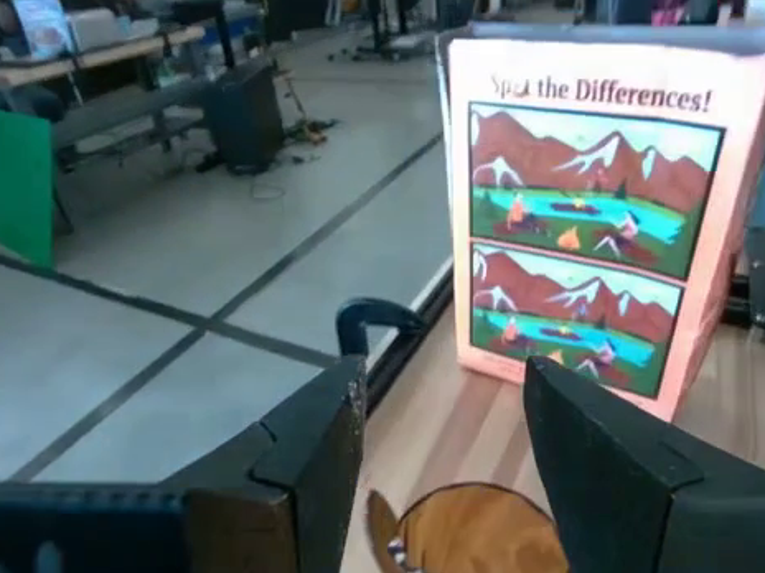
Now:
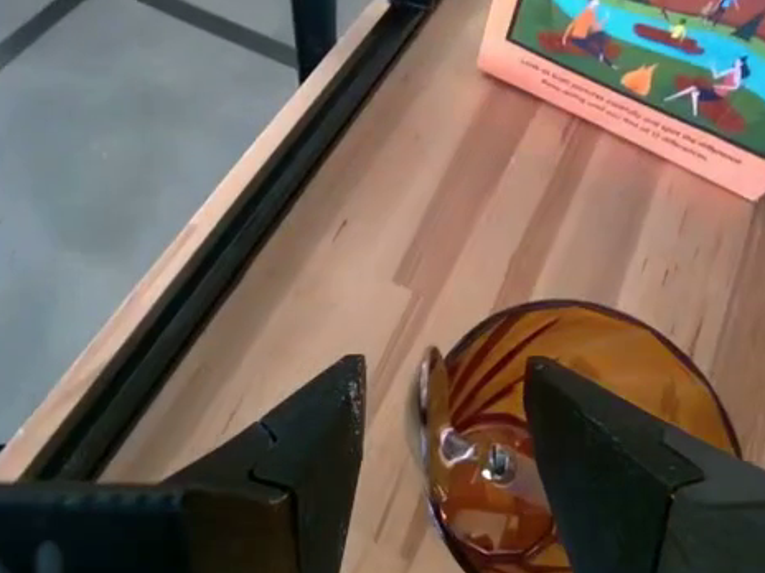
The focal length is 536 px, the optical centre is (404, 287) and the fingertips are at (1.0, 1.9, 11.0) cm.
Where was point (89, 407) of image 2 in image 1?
out of view
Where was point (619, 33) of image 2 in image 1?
[532, 334]
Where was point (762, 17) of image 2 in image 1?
[604, 317]
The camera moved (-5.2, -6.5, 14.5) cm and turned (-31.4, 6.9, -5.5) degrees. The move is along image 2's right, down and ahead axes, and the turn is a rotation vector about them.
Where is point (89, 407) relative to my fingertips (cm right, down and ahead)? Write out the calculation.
Same point in image 1: out of view, so can't triangulate
Estimated depth ≈ 24.3 cm
Right of the camera = (x - centre x) × depth / focal length = (89 - 404) × 24.3 / 536 = -14.3 cm
Down from the camera = (y - centre y) × depth / focal length = (407 - 287) × 24.3 / 536 = 5.4 cm
Offset = (right, down, depth) - fingertips = (-14.3, 5.4, 24.3) - (1.0, 1.9, 11.0) = (-15.3, 3.5, 13.3) cm
Between the fingers? no
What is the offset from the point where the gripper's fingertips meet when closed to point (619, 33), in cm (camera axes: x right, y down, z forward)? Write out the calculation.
Same point in image 1: (532, 334)
Lens distortion: small
Corrected for the turn = (532, 334) rotated by (31.4, -6.9, 5.5) degrees = (483, 34)
Parallax in x = 483 - 619 = -136 px
Pixels from centre = 483 - 404 = 79 px
Depth = (focal length × move right - pixels from centre × move ahead) / parallax = (536 × (-5.2) - 79 × 14.5) / (-136) = (-2787.2 - 1145.5) / (-136) = -3932.7 / (-136) = 28.9 cm
Right of the camera ≈ 11.8 cm
Down from the camera ≈ -13.9 cm
Offset = (right, down, depth) - fingertips = (11.8, -13.9, 28.9) - (1.0, 1.9, 11.0) = (10.8, -15.8, 17.9) cm
Between the fingers? no
